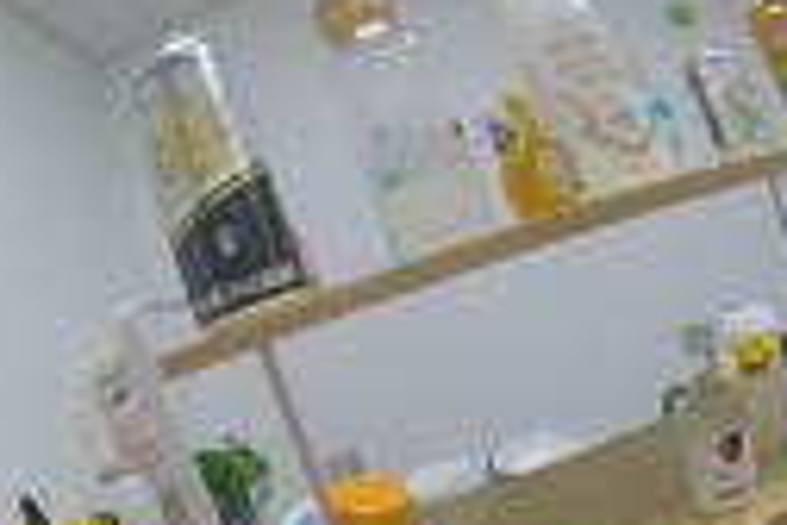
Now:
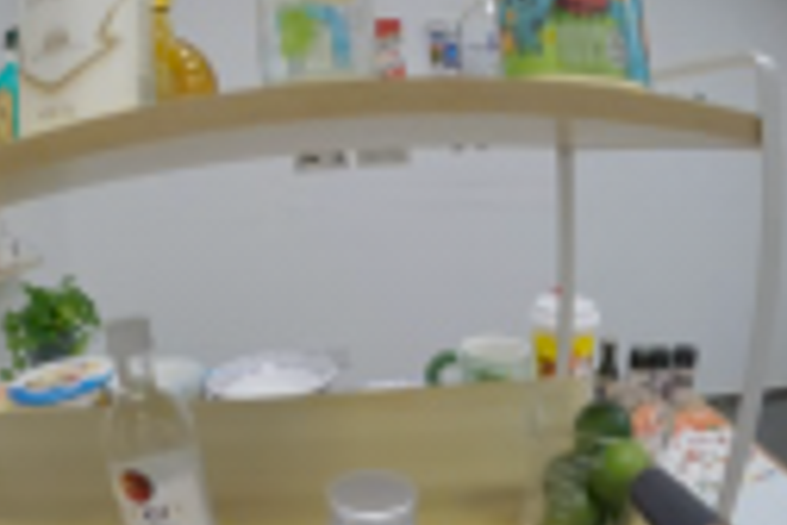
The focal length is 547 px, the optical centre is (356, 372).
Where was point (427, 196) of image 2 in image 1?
[534, 280]
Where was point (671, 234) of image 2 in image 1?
[748, 243]
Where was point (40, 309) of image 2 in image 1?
[211, 469]
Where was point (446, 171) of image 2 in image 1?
[544, 252]
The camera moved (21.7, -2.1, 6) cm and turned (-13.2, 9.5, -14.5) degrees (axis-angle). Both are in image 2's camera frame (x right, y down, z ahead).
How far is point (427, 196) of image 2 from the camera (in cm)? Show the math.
In image 1: (534, 280)
Lens distortion: too large to triangulate
Depth ~ 191.8 cm
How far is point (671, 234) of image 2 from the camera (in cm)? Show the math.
In image 1: (748, 243)
Lens distortion: too large to triangulate
Depth ~ 196.8 cm
